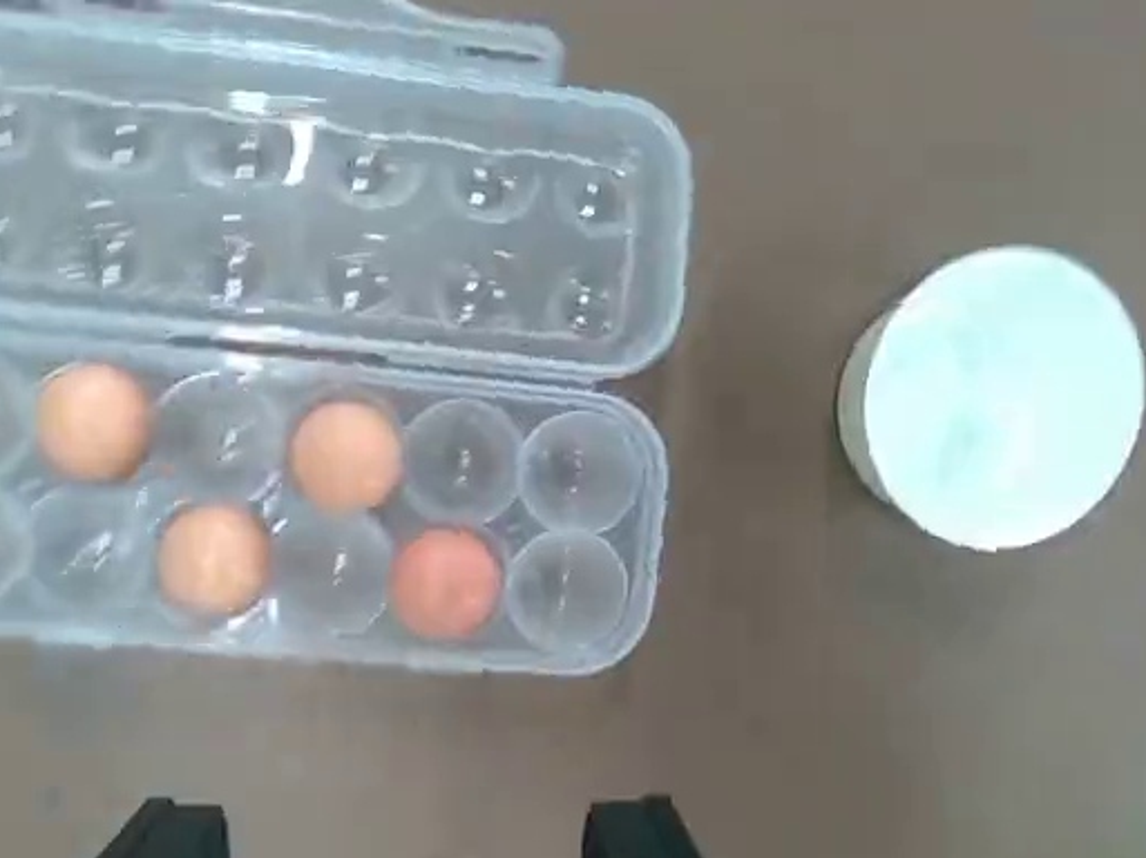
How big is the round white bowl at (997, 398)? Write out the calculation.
Real size ≈ 12.1 cm
Opposite edges: (892, 506), (1110, 288)
Size in pixels = sqrt((1110 - 892)^2 + (506 - 288)^2) = 308 px
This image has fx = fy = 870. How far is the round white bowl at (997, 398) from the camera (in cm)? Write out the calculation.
Depth = focal length * real size / size in pixels = 870 * 12.1 / 308 = 34.2 cm
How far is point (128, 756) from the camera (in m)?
0.367
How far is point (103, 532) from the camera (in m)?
0.339
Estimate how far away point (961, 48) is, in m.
0.357
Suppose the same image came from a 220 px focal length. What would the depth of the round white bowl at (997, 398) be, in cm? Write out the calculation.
Depth = focal length * real size / size in pixels = 220 * 12.1 / 308 = 8.6 cm
